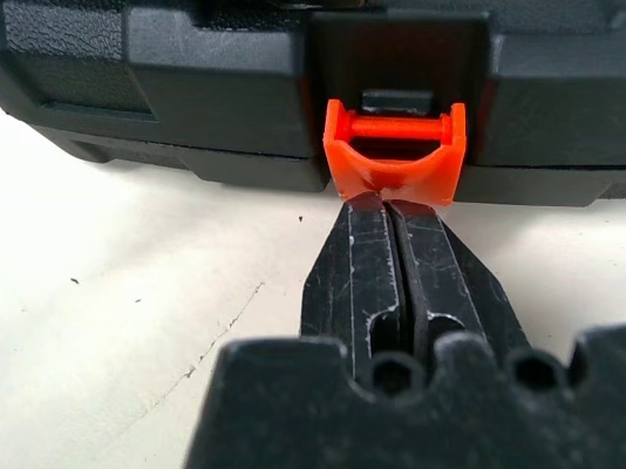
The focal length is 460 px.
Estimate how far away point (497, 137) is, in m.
0.097
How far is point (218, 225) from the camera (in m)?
0.131
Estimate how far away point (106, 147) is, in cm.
13.5
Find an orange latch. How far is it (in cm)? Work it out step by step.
Position in the image: (426, 181)
Edge pixels: (324, 150), (463, 154)
Span in the image = √((463 − 324)² + (154 − 150)²) = 139 px
True span ≈ 2.9 cm
Depth = focal length × true span ÷ span in the image = 460 × 2.9 ÷ 139 = 9.6 cm
